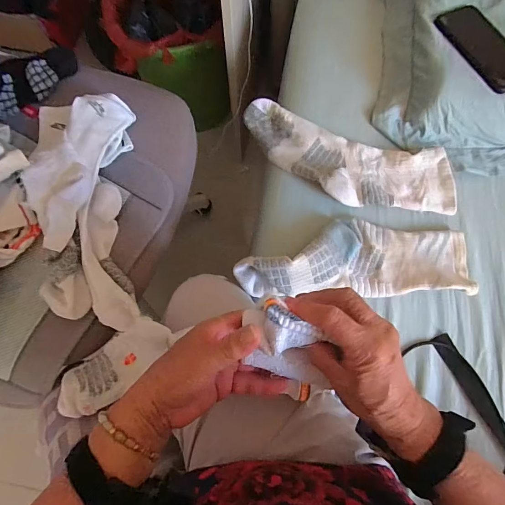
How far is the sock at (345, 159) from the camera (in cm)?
55.7
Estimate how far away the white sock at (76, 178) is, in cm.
52.7
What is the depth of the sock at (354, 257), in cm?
50.0
